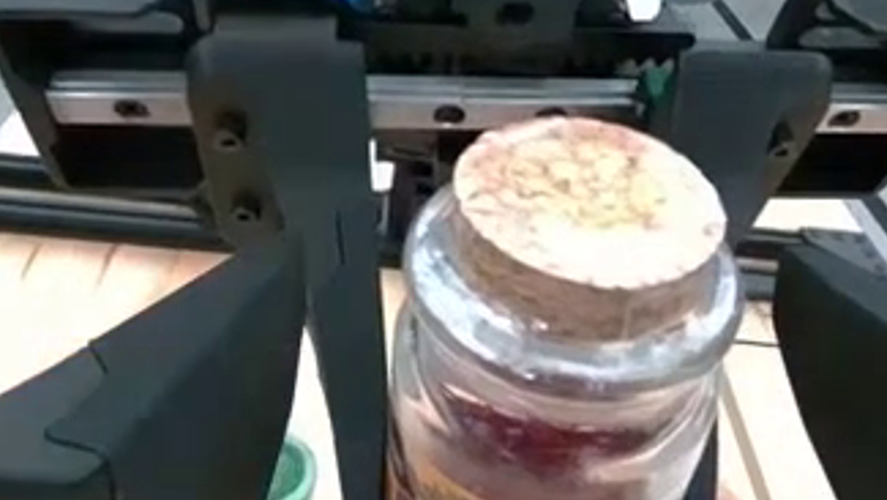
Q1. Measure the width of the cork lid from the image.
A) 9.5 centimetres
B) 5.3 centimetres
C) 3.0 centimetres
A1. C

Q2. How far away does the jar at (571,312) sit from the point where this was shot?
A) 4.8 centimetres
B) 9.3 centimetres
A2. B

